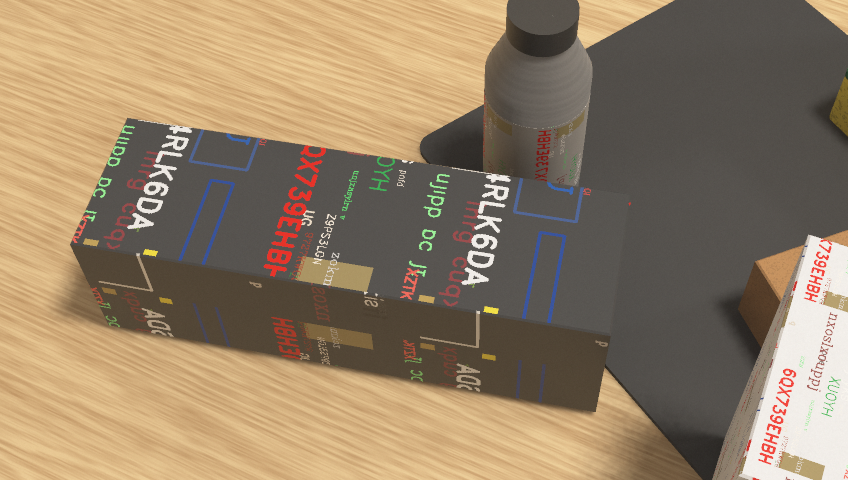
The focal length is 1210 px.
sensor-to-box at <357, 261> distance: 494 mm.
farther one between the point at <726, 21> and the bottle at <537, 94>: The point at <726, 21>.
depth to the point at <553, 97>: 513 mm.
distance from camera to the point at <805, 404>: 358 mm.
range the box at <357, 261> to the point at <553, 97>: 109 mm.
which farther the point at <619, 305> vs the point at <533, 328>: The point at <619, 305>.
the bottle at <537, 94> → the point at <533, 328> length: 102 mm.
